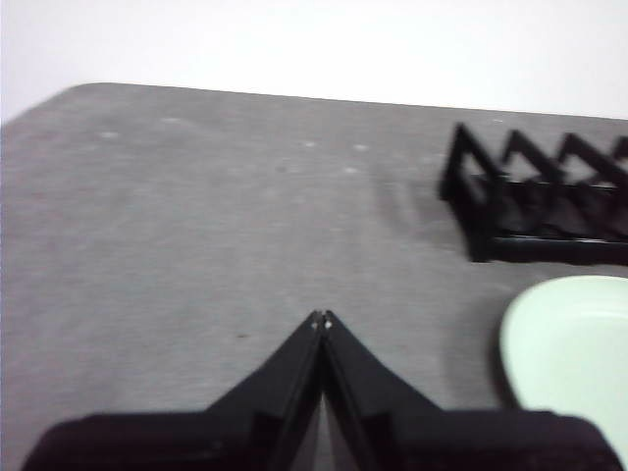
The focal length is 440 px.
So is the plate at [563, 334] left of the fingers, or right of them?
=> right
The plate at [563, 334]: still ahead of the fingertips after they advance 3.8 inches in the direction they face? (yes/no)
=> yes
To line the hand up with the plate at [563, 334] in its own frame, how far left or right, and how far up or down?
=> 6.3 inches to the right and 3.7 inches down
